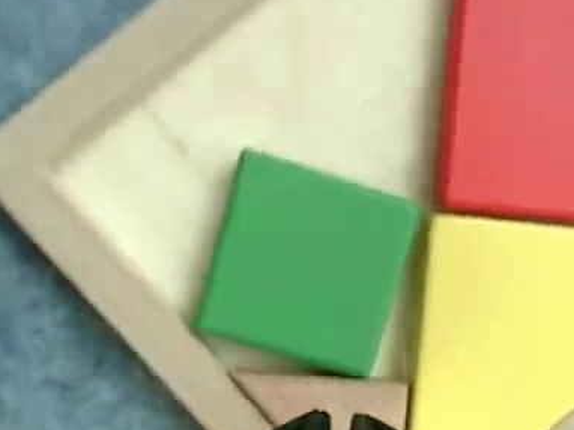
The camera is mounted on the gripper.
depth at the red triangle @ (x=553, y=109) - 13.5 cm.
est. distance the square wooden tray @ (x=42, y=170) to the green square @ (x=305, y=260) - 5.0 cm.
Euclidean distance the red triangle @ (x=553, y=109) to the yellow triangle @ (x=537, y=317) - 4.2 cm.
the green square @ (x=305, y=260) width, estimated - 3.6 cm.
